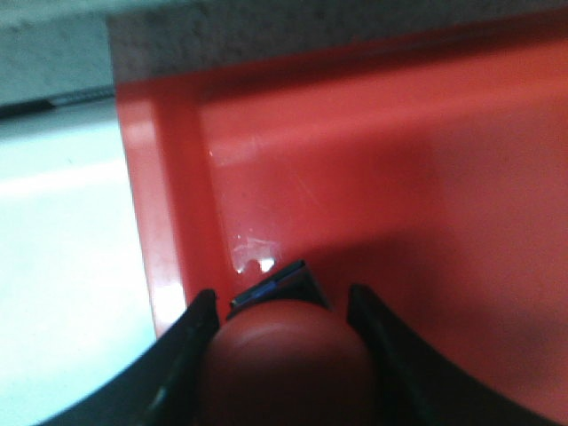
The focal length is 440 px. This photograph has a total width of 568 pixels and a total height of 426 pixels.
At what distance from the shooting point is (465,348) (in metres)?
0.173

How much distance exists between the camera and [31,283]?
17.8cm

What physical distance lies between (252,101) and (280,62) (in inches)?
0.86

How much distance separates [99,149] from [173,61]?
78mm

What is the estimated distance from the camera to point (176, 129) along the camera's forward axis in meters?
0.163

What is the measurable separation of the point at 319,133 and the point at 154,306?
93 millimetres

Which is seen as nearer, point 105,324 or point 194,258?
point 194,258

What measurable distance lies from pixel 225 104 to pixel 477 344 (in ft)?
0.457

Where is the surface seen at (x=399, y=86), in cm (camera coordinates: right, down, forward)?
(5.0, -4.8, 18.3)

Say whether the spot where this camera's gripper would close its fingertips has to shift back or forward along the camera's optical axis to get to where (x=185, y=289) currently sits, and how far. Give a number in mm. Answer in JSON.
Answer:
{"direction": "forward", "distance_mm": 31}

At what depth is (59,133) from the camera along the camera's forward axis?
184 mm

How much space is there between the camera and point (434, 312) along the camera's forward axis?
0.175 metres

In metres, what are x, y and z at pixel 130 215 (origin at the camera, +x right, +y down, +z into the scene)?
(-0.062, 0.005, 0.181)

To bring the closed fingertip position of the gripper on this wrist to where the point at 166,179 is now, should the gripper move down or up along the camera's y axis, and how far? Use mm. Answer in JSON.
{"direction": "up", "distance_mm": 40}

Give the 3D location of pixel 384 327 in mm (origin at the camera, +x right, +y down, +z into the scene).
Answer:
(21, 26, 90)

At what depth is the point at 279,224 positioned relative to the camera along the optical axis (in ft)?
0.584

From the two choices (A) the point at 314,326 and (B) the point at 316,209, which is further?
(B) the point at 316,209

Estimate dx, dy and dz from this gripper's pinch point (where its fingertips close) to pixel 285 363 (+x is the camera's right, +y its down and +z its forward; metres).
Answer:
(-0.002, -0.001, -0.032)

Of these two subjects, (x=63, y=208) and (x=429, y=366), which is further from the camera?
(x=63, y=208)

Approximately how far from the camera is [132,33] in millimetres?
103

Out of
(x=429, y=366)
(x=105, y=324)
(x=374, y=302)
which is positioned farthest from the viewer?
(x=105, y=324)

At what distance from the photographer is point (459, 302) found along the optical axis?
0.175 meters

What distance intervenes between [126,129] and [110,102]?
42mm

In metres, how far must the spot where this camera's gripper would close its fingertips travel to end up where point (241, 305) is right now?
0.015

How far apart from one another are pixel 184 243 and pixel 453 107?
0.122m

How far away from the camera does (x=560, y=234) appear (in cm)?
17.7

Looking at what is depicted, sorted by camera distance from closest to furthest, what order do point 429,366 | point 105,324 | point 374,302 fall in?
point 429,366 < point 374,302 < point 105,324
